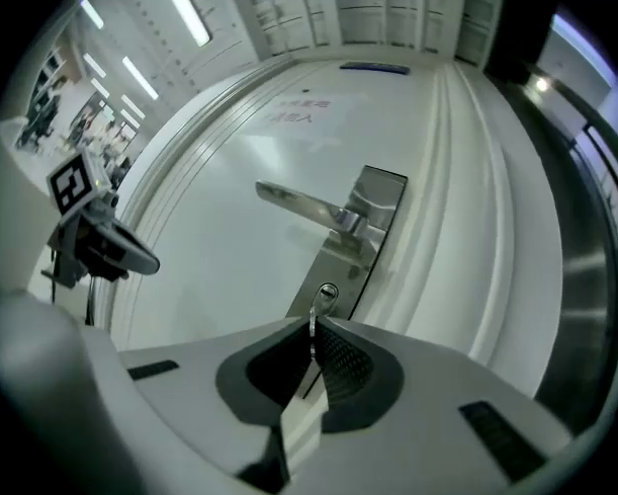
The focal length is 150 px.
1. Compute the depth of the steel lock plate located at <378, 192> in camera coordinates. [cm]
20.0 centimeters.
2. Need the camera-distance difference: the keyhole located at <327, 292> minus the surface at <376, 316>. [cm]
2.6 centimeters.
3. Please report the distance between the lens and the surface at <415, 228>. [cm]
15.8 centimeters.
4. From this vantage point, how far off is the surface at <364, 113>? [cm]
27.4 centimeters.
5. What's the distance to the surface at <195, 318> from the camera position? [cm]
22.3 centimeters.
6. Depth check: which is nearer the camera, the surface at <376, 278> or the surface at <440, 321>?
The surface at <440, 321>.
